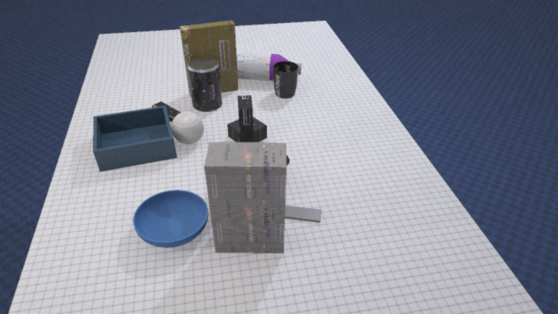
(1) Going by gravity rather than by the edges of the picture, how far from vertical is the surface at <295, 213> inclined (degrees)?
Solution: 88
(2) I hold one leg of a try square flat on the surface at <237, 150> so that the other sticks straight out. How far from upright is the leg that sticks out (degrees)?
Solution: 0
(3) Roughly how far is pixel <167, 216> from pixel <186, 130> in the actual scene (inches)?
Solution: 8.2
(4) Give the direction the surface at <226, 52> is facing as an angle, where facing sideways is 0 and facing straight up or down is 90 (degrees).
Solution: 0
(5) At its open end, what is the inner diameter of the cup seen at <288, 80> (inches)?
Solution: 2.4
